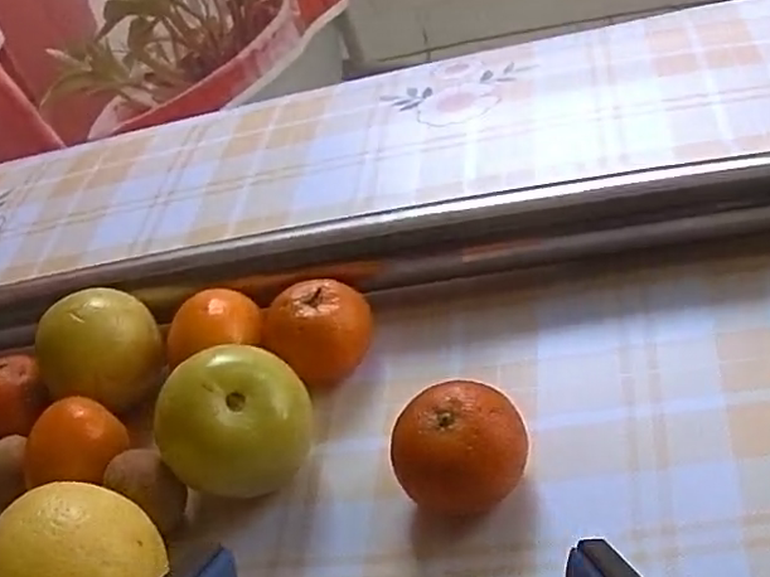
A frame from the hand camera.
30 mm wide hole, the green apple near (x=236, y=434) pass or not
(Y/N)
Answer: N
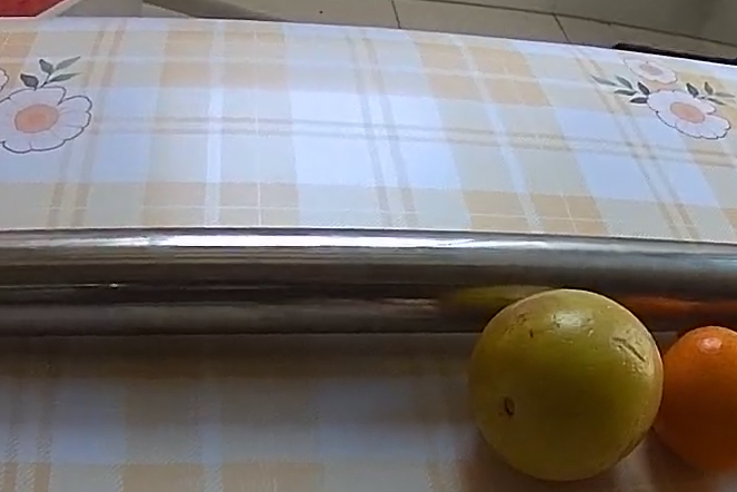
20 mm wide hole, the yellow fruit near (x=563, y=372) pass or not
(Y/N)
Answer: N
